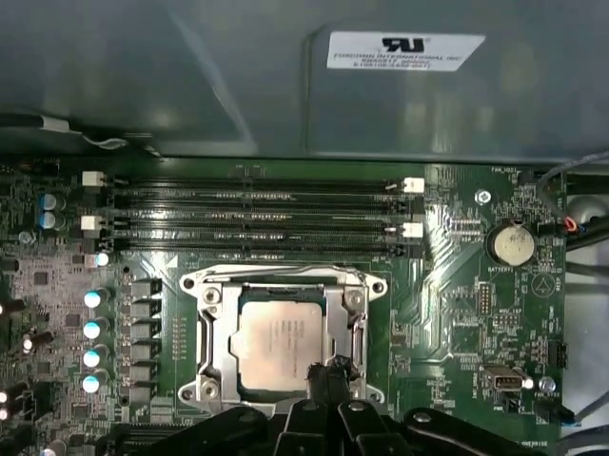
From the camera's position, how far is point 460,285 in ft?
0.630

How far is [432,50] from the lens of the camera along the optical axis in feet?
0.271

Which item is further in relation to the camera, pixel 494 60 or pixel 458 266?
pixel 458 266

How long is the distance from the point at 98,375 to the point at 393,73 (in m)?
0.189

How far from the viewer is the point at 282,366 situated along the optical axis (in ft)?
0.600

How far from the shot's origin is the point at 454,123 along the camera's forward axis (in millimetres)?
133

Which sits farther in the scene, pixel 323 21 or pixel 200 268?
pixel 200 268

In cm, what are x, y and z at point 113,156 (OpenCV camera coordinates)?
(-9.6, -3.9, 18.9)

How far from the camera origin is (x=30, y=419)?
0.181m

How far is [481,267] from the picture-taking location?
0.630 ft

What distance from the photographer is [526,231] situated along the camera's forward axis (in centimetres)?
18.6

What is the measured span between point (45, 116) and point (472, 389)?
22.8 cm

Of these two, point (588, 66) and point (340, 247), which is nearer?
point (588, 66)

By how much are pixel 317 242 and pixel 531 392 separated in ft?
0.444

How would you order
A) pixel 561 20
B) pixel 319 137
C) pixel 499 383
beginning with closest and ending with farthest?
pixel 561 20, pixel 319 137, pixel 499 383

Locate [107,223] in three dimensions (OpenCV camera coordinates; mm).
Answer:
(-93, -5, 178)

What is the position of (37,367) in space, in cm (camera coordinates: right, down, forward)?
(-13.5, 6.8, 18.9)

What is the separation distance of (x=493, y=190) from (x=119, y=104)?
0.174m

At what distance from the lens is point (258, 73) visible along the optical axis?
0.097 m

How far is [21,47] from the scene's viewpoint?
89 mm

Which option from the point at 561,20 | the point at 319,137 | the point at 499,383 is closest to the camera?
the point at 561,20

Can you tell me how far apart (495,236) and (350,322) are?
84 millimetres

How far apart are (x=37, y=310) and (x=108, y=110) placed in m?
0.121
